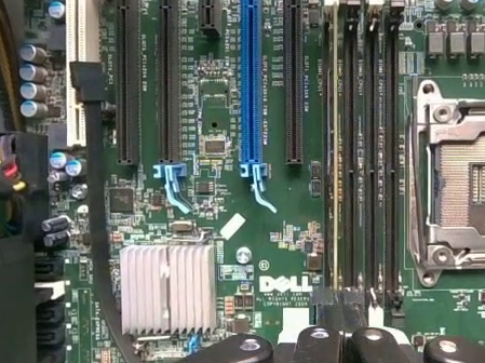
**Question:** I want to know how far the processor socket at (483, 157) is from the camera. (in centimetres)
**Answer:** Estimated at 21.0 cm.

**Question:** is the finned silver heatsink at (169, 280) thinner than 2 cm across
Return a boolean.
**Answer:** false

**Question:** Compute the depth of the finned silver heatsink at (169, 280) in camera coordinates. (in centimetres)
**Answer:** That's 20.6 cm.

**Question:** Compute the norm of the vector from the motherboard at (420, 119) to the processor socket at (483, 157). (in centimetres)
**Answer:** Roughly 3.6 cm.

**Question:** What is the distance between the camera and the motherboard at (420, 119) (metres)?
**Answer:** That's 0.211 m.

